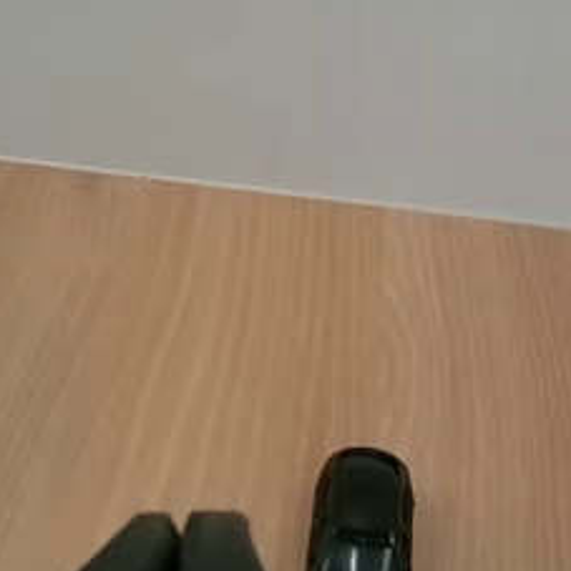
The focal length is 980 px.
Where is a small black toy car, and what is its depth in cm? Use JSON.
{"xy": [360, 559], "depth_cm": 24.6}
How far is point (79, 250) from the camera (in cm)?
39.1
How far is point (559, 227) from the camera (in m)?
0.438
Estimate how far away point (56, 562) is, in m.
0.267
